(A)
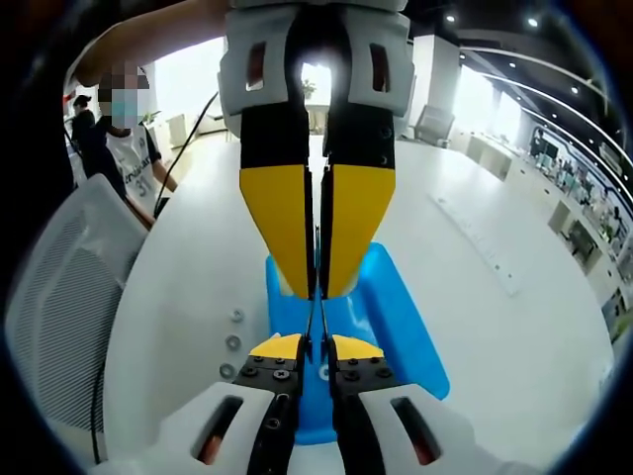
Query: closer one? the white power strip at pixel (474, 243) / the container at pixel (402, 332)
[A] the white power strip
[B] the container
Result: B
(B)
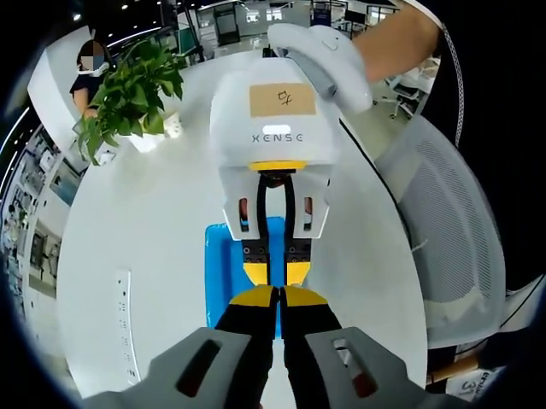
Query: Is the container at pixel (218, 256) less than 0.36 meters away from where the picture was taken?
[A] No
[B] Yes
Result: B
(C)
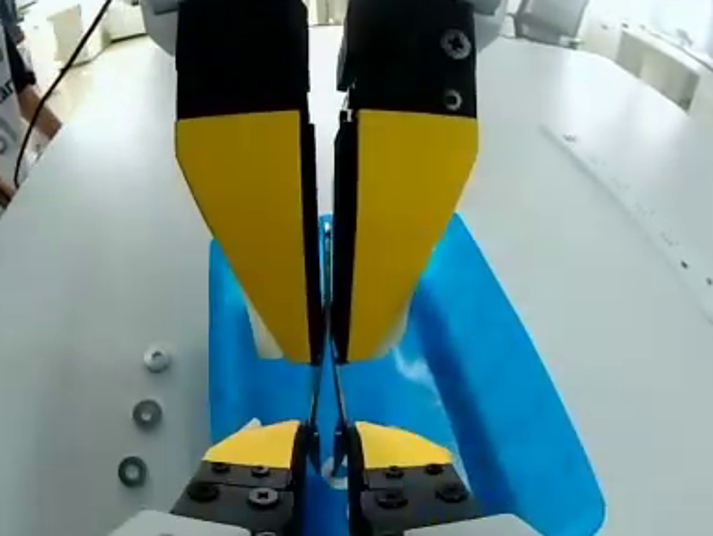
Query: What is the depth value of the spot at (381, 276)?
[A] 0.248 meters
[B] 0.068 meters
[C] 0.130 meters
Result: B
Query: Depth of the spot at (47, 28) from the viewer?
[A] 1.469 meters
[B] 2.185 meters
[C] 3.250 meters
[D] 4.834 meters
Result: B
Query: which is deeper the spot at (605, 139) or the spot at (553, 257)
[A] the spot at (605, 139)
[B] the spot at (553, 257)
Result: A
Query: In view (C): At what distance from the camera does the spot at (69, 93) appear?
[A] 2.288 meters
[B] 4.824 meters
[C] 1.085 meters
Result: A
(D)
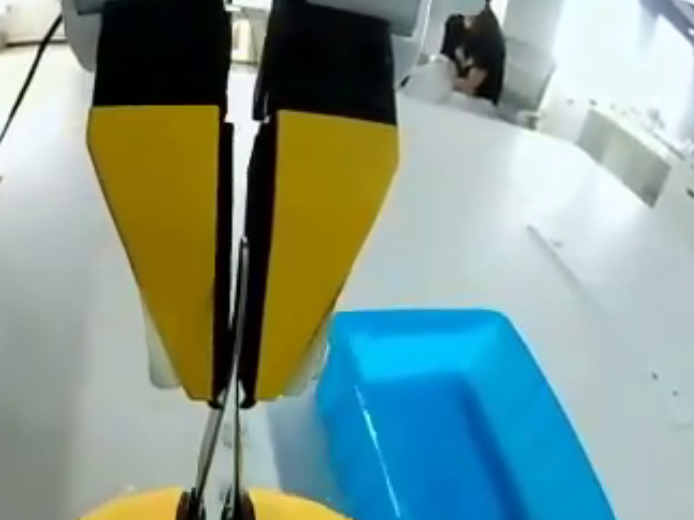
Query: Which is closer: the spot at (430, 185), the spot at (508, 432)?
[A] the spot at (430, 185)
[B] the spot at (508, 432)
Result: B
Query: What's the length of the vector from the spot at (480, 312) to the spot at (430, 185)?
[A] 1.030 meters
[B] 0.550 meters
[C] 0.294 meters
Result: C
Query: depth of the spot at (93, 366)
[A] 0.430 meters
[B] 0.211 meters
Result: B
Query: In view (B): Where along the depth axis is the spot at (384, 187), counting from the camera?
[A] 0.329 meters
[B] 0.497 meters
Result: A
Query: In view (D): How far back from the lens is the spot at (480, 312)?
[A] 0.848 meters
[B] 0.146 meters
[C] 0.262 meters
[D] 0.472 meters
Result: C
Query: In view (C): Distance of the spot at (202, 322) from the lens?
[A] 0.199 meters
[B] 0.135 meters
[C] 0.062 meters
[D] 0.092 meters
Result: A
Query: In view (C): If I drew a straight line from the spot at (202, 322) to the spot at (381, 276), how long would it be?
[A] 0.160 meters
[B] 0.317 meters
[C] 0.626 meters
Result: A
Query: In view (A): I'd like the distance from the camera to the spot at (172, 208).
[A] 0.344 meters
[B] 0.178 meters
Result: A
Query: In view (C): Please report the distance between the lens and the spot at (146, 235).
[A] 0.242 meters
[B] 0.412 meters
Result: A
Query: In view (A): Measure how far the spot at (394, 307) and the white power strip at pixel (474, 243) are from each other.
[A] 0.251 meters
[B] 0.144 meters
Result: A
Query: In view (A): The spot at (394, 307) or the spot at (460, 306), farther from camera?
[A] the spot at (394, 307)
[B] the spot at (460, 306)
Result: B
